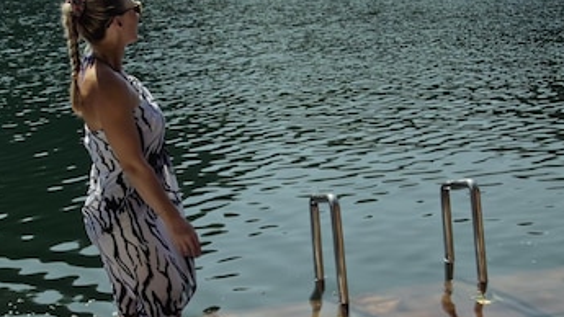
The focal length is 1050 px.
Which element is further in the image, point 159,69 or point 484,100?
point 159,69

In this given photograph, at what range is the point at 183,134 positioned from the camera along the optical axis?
66.0 ft

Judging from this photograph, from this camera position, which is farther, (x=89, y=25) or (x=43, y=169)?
(x=43, y=169)

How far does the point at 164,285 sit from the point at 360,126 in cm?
1424

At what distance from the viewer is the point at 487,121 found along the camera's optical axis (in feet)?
64.4

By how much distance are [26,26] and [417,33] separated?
21168 mm

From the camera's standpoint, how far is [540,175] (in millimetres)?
14749

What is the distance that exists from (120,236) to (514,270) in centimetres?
577

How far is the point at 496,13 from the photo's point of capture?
46.0 m

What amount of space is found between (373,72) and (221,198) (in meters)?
14.7

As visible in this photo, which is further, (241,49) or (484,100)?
(241,49)

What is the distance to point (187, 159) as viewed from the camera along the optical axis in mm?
17553

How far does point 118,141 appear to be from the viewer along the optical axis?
5251mm

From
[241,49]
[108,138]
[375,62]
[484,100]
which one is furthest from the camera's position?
[241,49]

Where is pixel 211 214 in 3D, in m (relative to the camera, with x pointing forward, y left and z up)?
(13.42, 0.90, -0.72)

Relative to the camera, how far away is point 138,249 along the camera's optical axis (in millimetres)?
5594

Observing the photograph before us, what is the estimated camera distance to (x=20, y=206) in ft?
47.0

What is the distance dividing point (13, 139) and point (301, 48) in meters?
17.0

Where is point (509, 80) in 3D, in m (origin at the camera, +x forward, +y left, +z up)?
(25.33, -5.41, 1.85)

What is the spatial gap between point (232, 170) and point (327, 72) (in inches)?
508

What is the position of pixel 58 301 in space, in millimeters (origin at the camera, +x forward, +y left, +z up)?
(10066, 2165, -1382)

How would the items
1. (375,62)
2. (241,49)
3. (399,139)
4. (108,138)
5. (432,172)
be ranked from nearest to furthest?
(108,138)
(432,172)
(399,139)
(375,62)
(241,49)

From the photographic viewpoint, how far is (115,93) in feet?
17.0
